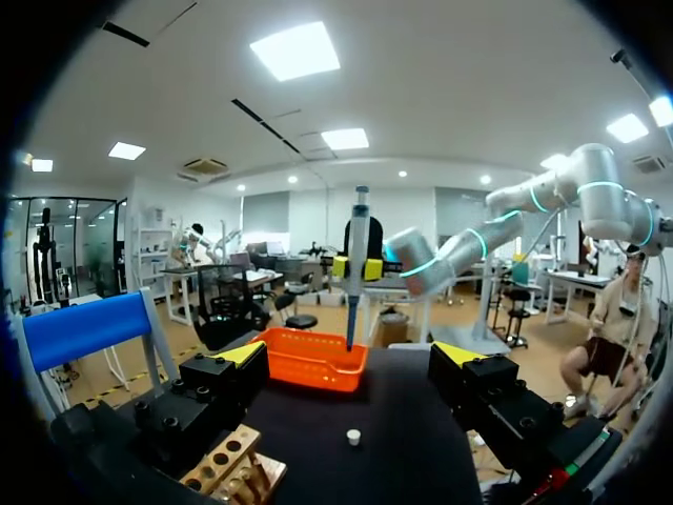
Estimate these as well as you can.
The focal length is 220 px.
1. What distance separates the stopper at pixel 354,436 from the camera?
1.0 feet
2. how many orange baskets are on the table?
Just one.
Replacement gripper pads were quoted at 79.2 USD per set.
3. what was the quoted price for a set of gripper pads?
The quote was 79.2 USD per set.
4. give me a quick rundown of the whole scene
It's a bright robotics lab seen through a wide-angle camera, with a dark tabletop in front holding a basket, a holed rack and a small white piece. Black grippers with yellow tips come in from both sides, and a jointed robot arm reaches in from the right. Desks, chairs and shelves fill the back, and a person is sitting off to the right.
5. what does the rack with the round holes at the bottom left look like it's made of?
It looks like it's made of wood.
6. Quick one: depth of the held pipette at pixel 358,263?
0.9 feet
